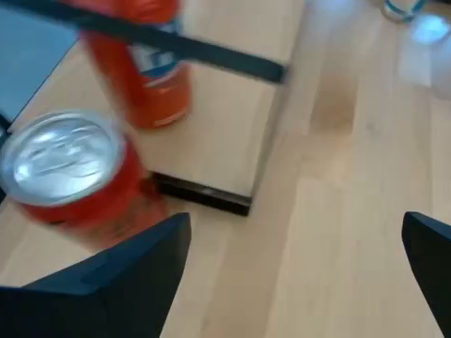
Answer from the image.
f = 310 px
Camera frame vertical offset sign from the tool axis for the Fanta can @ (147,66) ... up
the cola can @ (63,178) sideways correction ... left by 10.6 centimeters
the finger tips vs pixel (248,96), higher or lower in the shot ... lower
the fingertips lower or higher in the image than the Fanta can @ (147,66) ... lower
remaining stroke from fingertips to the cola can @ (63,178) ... 3.8 centimeters
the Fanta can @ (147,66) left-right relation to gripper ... left
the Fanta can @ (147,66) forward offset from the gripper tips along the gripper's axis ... 10.2 centimeters
